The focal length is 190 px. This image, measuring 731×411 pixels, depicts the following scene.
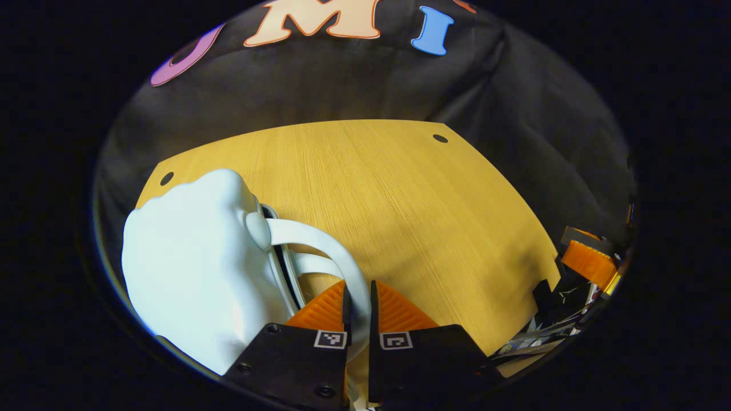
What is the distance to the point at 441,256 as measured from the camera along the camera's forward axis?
0.277 m

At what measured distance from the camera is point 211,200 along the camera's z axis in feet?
0.364

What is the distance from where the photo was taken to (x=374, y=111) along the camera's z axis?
52.9 centimetres

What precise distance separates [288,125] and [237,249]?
491mm

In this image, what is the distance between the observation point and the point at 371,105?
506 millimetres

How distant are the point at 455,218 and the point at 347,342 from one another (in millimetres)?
335

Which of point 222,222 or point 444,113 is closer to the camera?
point 222,222

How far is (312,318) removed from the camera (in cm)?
8.4

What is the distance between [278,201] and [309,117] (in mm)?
336

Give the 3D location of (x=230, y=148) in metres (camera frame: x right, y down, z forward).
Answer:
(-0.364, -0.186, 0.366)

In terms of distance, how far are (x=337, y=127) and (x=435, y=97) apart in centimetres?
38.2

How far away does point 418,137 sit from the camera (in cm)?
52.2

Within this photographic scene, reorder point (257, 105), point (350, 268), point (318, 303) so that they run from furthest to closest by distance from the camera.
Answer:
point (257, 105) → point (350, 268) → point (318, 303)

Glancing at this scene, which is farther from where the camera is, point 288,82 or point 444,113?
point 444,113

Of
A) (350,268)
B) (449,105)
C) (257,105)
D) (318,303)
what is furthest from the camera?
(449,105)

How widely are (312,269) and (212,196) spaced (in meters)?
0.146

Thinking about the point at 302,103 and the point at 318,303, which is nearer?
the point at 318,303

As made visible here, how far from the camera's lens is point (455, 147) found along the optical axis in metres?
0.530

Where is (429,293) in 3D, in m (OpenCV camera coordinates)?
(0.096, 0.144, 0.235)

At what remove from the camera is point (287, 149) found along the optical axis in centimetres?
38.9

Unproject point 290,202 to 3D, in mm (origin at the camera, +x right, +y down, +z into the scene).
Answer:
(-131, -12, 298)

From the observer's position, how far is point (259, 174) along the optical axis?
32.7cm

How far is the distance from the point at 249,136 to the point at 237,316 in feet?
1.701
